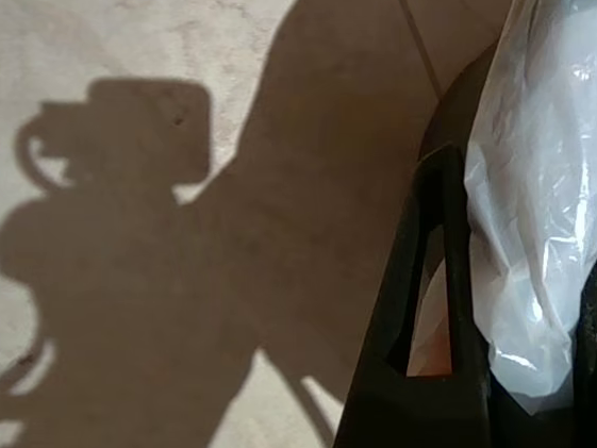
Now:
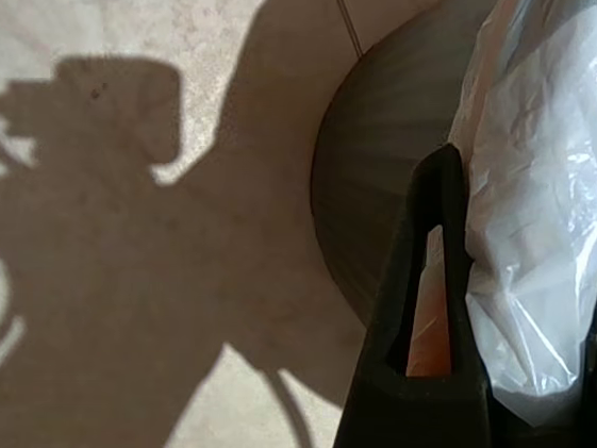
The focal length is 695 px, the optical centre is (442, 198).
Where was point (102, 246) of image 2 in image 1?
[185, 268]
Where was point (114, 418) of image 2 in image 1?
[197, 438]
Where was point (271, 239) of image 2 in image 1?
[347, 259]
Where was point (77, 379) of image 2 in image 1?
[162, 399]
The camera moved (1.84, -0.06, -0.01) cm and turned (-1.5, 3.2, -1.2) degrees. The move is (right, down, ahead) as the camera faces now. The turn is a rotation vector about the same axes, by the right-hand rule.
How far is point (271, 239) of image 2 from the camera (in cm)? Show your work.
Match in image 1: (347, 259)
Lens distortion: small
Corrected for the turn = (347, 259) rotated by (1.5, -3.2, 1.2) degrees = (306, 239)
Parallax in x = 306 - 271 = 35 px
Pixels from centre = 306 - 442 = -136 px
Depth = (focal length · move right - pixels from centre · move ahead) / parallax = (695 · 1.84 - (-136) · (-0.01)) / 35 = (1278.8 - 1.36) / 35 = 1277.44 / 35 = 36.5 cm
